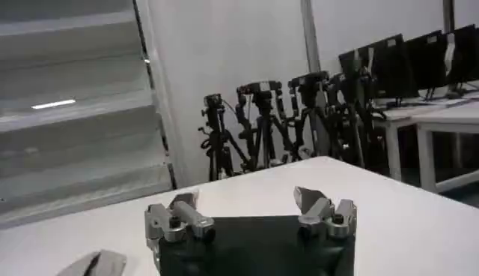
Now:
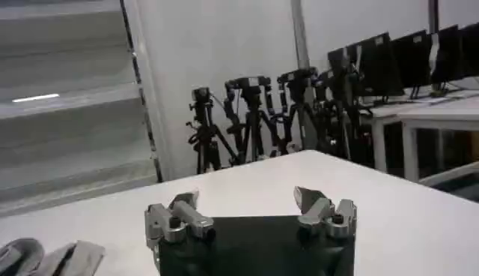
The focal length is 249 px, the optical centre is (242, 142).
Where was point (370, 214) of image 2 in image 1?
[388, 224]
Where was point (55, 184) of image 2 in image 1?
[72, 190]
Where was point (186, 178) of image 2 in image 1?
[199, 184]
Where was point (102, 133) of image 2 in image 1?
[117, 140]
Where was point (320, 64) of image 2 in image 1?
[332, 66]
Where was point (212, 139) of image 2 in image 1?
[225, 145]
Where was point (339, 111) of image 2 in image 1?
[351, 114]
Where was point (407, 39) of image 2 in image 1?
[421, 40]
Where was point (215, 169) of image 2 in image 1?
[227, 174]
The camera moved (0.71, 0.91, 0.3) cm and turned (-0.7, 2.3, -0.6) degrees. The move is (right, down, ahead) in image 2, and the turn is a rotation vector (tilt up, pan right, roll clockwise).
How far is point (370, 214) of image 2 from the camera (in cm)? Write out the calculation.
In image 1: (388, 224)
Lens distortion: small
With the camera's turn undone = (388, 224) rotated by (0.7, -2.3, 0.6) degrees = (374, 220)
Disparity in y = 220 - 214 = 6 px, too small to triangulate
Estimated depth ≈ 34.1 cm
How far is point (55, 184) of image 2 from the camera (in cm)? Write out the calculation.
In image 1: (72, 190)
Lens distortion: small
With the camera's turn undone = (72, 190) rotated by (0.7, -2.3, 0.6) degrees = (57, 186)
Disparity in x = 57 - 55 = 2 px, too small to triangulate
Estimated depth ≈ 115.3 cm
